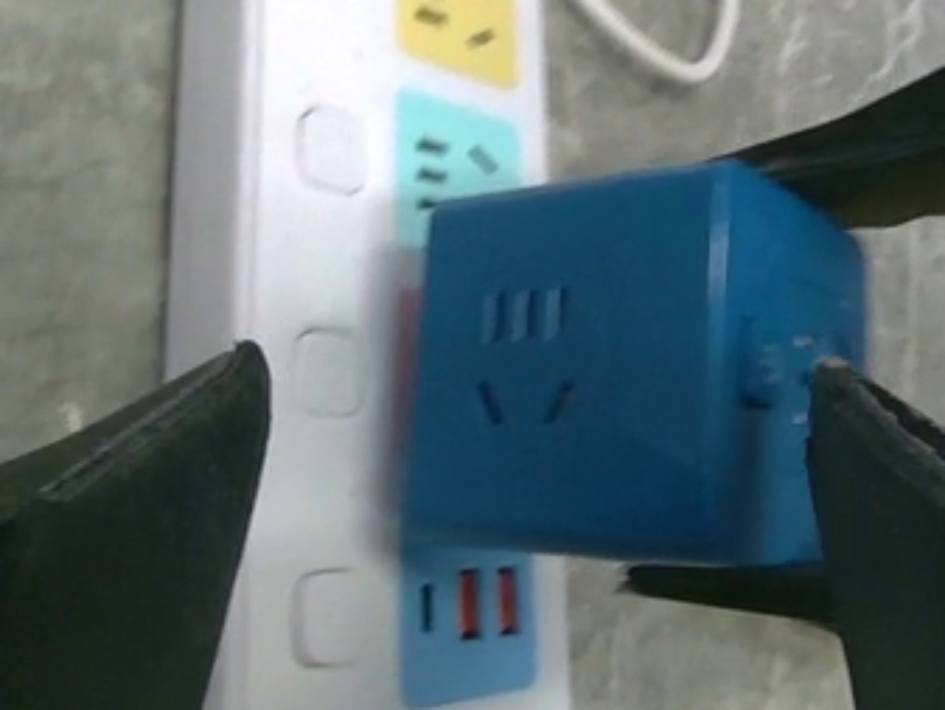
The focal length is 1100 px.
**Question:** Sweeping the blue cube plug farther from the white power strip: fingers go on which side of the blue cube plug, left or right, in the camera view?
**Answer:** Left

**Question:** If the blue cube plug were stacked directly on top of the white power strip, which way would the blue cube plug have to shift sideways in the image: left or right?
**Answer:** Left

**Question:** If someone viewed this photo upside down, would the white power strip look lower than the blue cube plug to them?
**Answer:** Yes

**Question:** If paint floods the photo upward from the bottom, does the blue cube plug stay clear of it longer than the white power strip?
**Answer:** No

